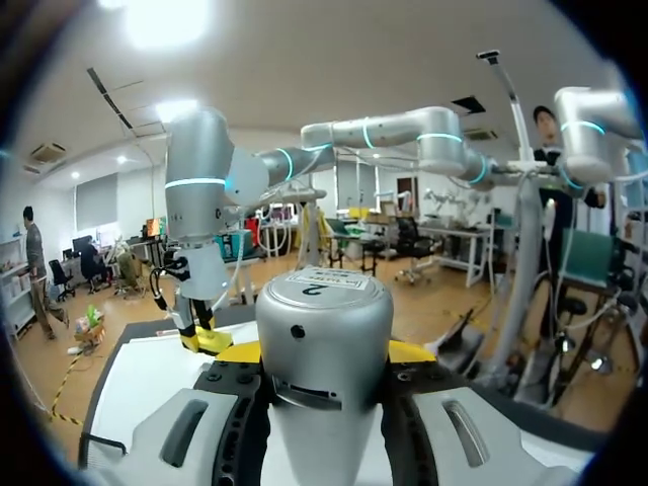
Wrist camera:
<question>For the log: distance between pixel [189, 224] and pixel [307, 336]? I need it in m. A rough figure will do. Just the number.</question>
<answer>0.26</answer>
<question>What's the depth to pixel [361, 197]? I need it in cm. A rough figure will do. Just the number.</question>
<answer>489</answer>
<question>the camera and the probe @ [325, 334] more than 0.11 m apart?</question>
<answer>no</answer>
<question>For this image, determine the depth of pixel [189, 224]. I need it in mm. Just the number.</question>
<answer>244</answer>
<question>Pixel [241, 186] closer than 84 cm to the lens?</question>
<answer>yes</answer>
